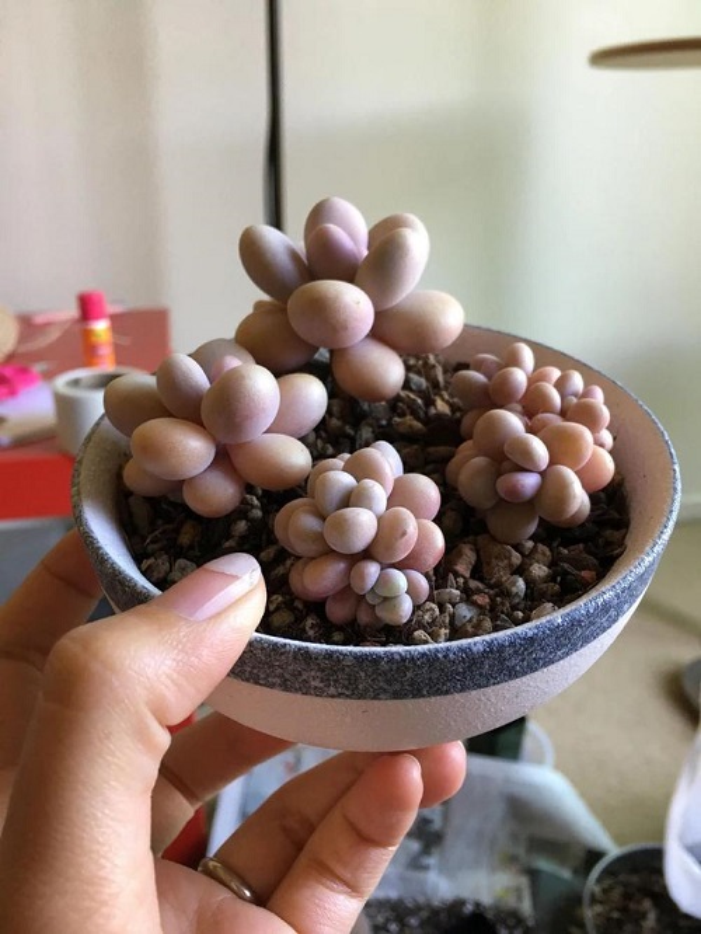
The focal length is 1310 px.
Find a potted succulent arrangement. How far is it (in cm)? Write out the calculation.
Location: (384, 492)
Edge pixels: (111, 383), (637, 602)
Span in the image = √((637 − 111)² + (602 − 383)²) = 570 px
True span ≈ 11.1 cm
Depth = focal length × true span ÷ span in the image = 1310 × 11.1 ÷ 570 = 25.5 cm
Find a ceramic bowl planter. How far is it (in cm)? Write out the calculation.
Location: (418, 672)
Edge pixels: (119, 609), (649, 579)
Span in the image = √((649 − 119)² + (609 − 579)²) = 531 px
True span ≈ 9.6 cm
Depth = focal length × true span ÷ span in the image = 1310 × 9.6 ÷ 531 = 23.7 cm
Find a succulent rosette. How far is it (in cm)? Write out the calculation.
Location: (345, 299)
Edge pixels: (247, 271), (460, 330)
Span in the image = √((460 − 247)² + (330 − 271)²) = 221 px
True span ≈ 4.6 cm
Depth = focal length × true span ÷ span in the image = 1310 × 4.6 ÷ 221 = 27.3 cm
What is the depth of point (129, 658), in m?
0.23
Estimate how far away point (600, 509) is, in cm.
27.0
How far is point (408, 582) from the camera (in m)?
0.24
